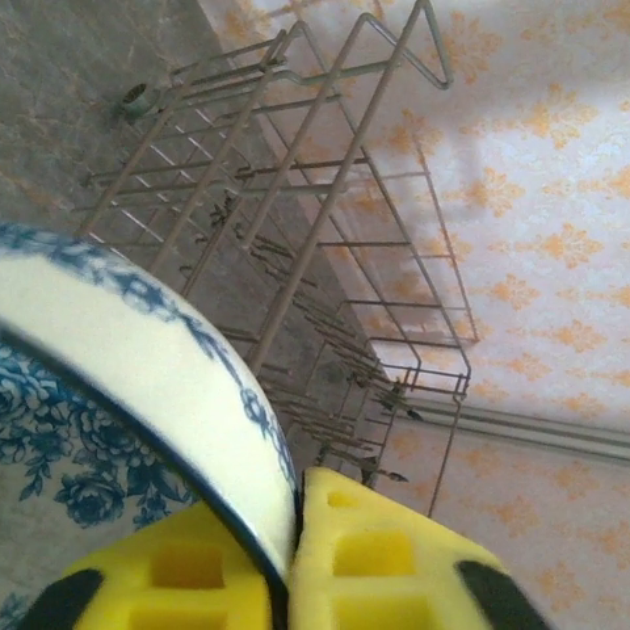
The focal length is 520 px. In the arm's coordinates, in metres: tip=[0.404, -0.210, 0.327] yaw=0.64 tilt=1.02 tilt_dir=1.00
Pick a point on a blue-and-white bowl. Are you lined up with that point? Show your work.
Blue-and-white bowl: pixel (32, 395)
Going straight down, the gripper lands at: (96, 442)
Gap right in the picture ≈ -0.007 m
Gap up in the picture ≈ 0.012 m
Picture right, in the arm's axes = (cos(yaw), sin(yaw)) = (cos(0.64), sin(0.64)) = (0.802, 0.597)
Picture up, in the arm's axes = (-sin(yaw), cos(yaw)) = (-0.597, 0.802)
Move = gap right × picture right + gap up × picture up = -0.007 × (0.802, 0.597) + 0.012 × (-0.597, 0.802) = (-0.013, 0.005) m
Target = tip + move = (0.404, -0.210) + (-0.013, 0.005) = (0.391, -0.205) m
Distance to move = √((-0.013)² + 0.005²) = 0.014 m
Lined up (within 0.02 m)? 0.014 < 0.02, so yes
